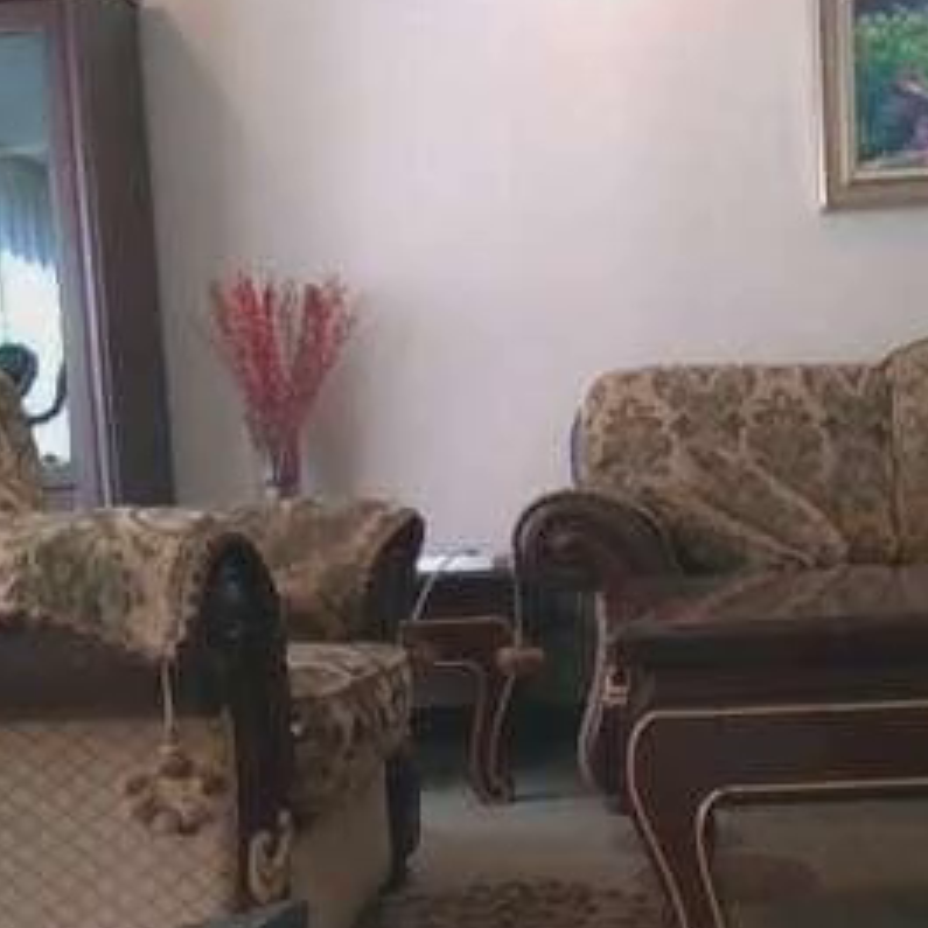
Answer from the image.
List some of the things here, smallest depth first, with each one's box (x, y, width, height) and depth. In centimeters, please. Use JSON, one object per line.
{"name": "wooden side table", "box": [399, 553, 144, 249], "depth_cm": 290.7}
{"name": "red dried flower arrangement", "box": [210, 273, 144, 224], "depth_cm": 362.1}

